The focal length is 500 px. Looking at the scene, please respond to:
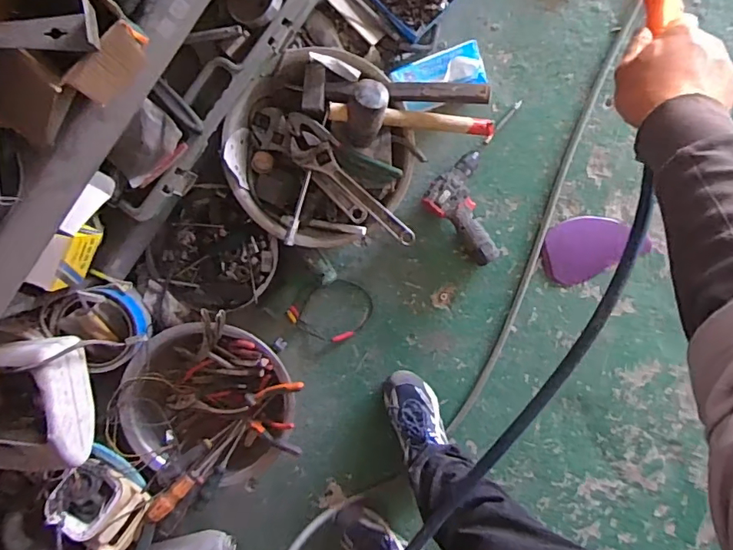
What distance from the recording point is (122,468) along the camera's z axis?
98.7 centimetres

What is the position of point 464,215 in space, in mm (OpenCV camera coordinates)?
(199, -121, 1016)

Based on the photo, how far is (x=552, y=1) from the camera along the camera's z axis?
0.997 m

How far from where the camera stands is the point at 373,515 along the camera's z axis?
1140 millimetres

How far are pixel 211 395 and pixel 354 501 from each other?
16.18 inches

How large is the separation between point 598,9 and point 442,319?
69.9 centimetres

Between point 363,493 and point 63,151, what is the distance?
933 mm

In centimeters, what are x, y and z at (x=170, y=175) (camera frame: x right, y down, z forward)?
(-33.7, -17.1, 86.0)

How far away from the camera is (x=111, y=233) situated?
918 mm

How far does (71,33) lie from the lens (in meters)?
0.469

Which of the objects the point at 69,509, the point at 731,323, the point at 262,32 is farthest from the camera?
the point at 69,509

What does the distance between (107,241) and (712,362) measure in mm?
929

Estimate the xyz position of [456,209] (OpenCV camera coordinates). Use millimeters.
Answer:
(182, -132, 1006)

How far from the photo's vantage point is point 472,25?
991mm

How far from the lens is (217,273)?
3.442ft

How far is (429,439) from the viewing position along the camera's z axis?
3.375 ft

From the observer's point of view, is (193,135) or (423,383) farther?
(423,383)

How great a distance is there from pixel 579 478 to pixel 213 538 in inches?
33.41

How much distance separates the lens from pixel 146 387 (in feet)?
3.324

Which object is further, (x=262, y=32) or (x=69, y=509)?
(x=69, y=509)

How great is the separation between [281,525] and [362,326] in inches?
19.62

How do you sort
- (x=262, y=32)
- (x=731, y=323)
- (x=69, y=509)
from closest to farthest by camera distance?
(x=731, y=323), (x=262, y=32), (x=69, y=509)
